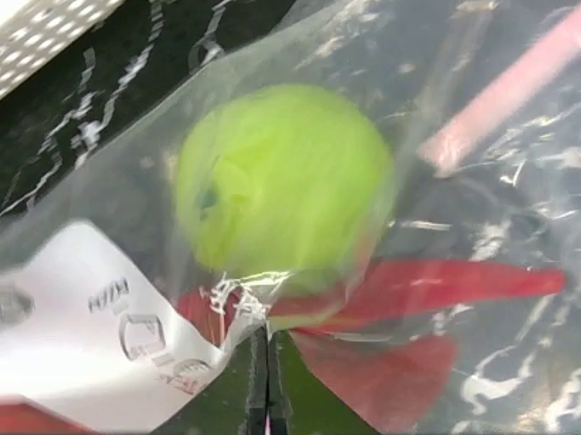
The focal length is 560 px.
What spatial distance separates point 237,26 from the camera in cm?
26.0

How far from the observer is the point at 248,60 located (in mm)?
255

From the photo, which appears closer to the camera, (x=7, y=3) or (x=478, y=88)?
(x=7, y=3)

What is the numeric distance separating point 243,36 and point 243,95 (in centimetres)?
3.3

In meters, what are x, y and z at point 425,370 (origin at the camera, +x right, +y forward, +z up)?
(0.061, 0.249, -0.070)

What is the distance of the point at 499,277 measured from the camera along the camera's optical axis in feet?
0.82

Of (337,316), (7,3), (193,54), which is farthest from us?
(193,54)

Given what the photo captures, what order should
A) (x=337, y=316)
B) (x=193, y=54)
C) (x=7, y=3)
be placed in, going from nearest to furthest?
(x=7, y=3) < (x=337, y=316) < (x=193, y=54)

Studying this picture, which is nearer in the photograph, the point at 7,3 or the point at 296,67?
the point at 7,3

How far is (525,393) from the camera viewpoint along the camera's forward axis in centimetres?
25.1

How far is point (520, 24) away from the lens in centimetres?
24.7

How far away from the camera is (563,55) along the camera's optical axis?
245 millimetres

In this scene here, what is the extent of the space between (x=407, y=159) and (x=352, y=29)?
0.204 feet

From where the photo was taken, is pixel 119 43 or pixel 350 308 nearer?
pixel 350 308

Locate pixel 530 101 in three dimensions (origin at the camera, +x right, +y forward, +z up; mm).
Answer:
(103, 246, 49)

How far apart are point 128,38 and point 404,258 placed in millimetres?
163

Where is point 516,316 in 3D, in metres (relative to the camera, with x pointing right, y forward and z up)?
(0.102, 0.251, -0.045)

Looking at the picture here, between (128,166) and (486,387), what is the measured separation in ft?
0.64

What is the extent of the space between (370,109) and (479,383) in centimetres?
13.4

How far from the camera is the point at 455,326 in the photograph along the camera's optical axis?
0.824 ft

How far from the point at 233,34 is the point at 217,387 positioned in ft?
0.65

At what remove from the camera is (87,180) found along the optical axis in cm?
26.4

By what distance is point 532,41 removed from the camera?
0.808 ft
